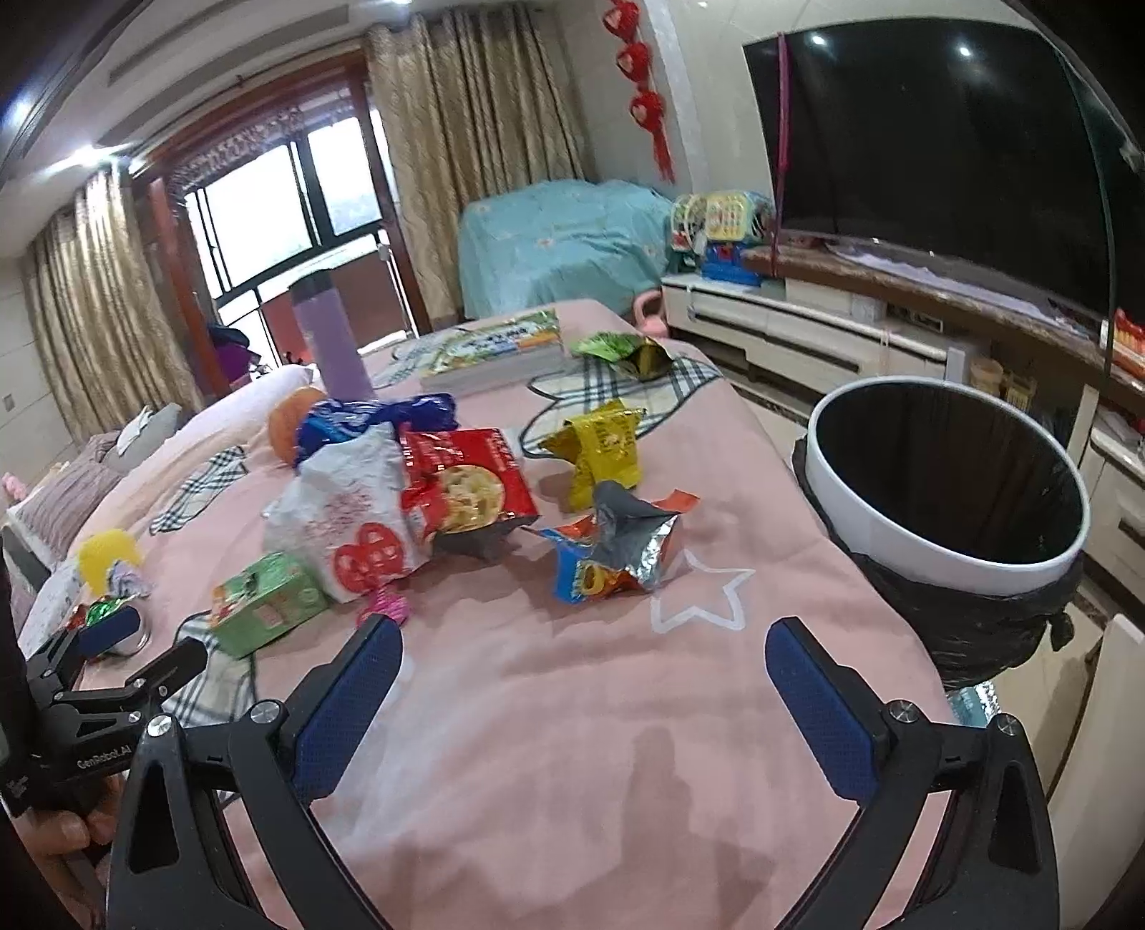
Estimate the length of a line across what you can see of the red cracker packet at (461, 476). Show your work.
Physical span ≈ 7.1 cm
Endpoints: (440, 432), (495, 547)
Span in pixels = √((495 - 440)² + (547 - 432)²) = 127 px
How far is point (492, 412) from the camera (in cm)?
40.5
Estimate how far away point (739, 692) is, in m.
0.150
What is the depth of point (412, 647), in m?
0.200
